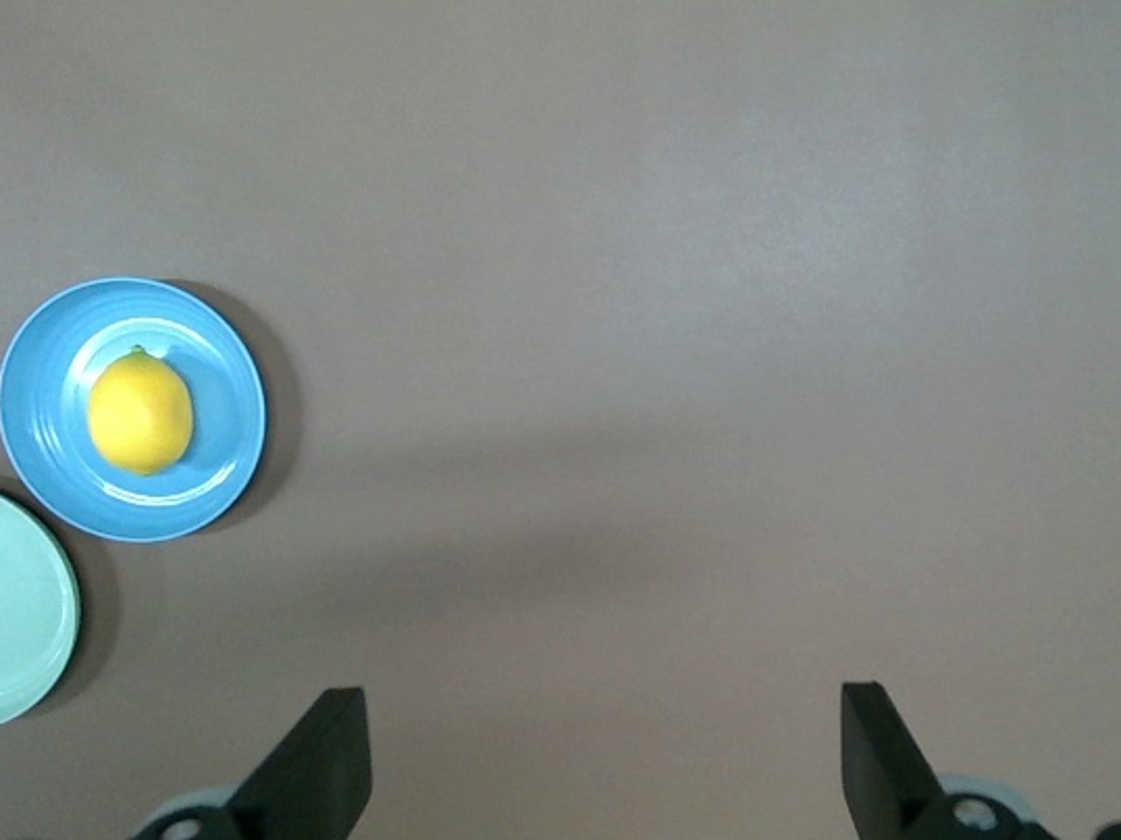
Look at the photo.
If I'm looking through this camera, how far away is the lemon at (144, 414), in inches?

It's 21.8 inches away.

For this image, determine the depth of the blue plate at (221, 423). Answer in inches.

Maybe 23.8 inches.

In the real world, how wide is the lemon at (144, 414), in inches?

I'd estimate 3.0 inches.

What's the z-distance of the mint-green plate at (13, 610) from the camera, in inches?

Its depth is about 24.3 inches.

